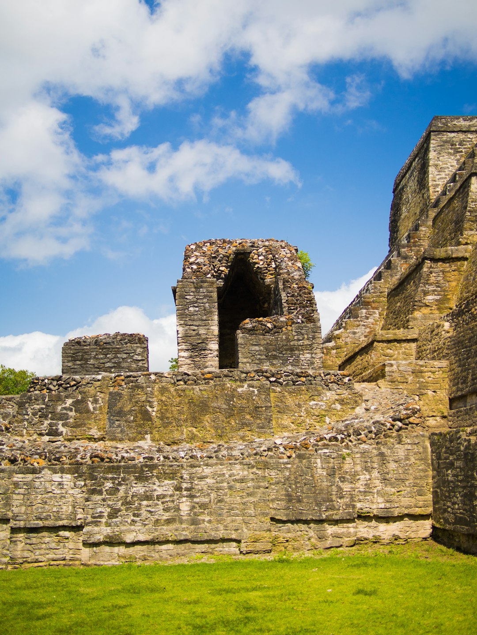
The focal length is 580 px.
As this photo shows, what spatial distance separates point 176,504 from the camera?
9.00 metres

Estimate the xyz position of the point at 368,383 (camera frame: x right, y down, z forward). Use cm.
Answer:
(256, 130, 1138)

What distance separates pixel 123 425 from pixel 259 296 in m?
7.01

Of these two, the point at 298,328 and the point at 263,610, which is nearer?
the point at 263,610

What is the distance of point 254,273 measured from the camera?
48.8 feet

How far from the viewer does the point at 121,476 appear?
909 centimetres

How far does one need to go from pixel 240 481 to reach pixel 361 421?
2430 millimetres

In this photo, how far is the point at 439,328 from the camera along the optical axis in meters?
11.7

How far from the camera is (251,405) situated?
10.4 meters

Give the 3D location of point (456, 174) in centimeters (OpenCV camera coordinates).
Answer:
(651, -426, 1720)

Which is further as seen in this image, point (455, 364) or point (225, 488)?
point (455, 364)

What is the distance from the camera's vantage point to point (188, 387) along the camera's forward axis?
10.5 meters

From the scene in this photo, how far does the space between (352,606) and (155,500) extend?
3560 millimetres

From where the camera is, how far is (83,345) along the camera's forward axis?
12.1 m

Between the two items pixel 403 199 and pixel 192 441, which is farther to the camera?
pixel 403 199

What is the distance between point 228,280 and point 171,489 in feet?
23.4

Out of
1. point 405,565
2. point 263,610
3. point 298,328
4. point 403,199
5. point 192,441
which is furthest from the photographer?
point 403,199

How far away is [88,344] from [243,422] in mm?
3932

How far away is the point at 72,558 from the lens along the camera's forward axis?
889cm

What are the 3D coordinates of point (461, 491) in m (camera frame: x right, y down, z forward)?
(3.28, 2.56, 8.49)

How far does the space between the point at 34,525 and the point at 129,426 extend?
2207mm

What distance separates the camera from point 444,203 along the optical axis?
679 inches

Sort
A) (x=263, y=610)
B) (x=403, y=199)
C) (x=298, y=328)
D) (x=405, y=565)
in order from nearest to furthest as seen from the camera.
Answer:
(x=263, y=610) → (x=405, y=565) → (x=298, y=328) → (x=403, y=199)
